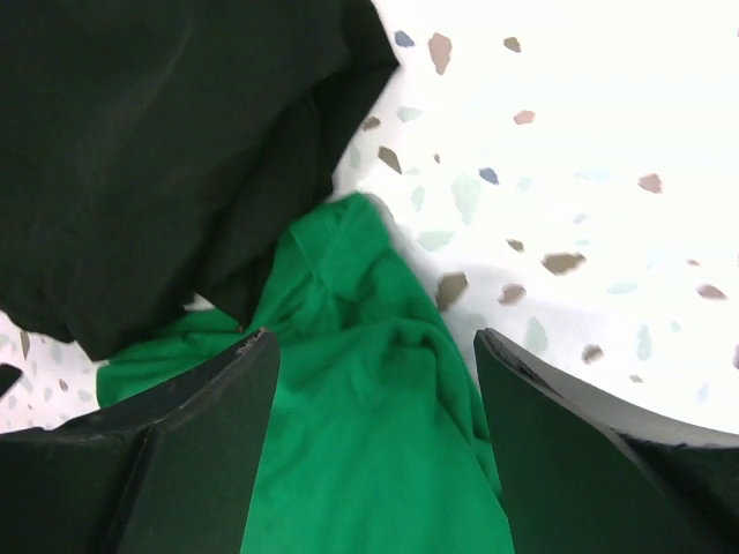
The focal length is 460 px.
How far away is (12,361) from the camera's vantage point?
0.387m

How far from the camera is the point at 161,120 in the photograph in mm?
211

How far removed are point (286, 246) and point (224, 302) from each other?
0.177ft

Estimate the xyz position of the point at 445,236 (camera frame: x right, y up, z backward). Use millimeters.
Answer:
(35, 26, -242)

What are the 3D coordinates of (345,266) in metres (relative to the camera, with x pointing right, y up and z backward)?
(-0.017, 0.010, -0.241)

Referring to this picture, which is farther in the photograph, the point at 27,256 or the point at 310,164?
the point at 27,256

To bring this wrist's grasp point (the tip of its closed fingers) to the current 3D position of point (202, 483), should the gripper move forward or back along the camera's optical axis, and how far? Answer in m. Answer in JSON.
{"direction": "back", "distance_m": 0.062}

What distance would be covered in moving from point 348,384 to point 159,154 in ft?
0.471

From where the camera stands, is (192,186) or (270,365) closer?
(270,365)

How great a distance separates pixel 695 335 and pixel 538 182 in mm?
101

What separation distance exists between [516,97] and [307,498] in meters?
0.229

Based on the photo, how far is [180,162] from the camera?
21.0 cm

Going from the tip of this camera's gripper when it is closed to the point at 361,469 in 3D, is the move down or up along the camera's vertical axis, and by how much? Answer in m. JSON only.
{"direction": "down", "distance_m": 0.075}

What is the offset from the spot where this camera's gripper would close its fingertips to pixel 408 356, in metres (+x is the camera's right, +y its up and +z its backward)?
(0.016, -0.017, -0.074)

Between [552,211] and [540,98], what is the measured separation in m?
0.054

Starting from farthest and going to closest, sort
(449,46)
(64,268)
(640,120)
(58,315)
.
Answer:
1. (58,315)
2. (64,268)
3. (449,46)
4. (640,120)

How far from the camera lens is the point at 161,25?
0.205 meters

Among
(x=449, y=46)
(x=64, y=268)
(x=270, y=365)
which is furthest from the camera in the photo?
(x=64, y=268)

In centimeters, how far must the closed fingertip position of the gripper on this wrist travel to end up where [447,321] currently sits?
10.6

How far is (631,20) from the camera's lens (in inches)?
7.88

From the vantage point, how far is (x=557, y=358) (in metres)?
0.231

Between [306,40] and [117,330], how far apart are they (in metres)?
0.197

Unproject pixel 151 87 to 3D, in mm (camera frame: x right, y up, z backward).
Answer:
(-107, 93, -213)

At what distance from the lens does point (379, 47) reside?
234 millimetres

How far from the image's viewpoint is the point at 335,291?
242 millimetres

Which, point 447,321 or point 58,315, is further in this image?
point 58,315

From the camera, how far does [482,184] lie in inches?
9.14
